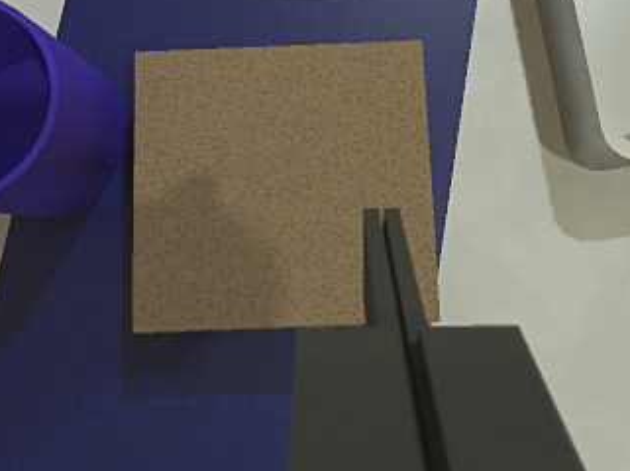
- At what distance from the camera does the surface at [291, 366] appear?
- 31.7 cm
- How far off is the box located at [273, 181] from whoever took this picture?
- 27.6 cm
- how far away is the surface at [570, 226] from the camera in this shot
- 31.4 cm
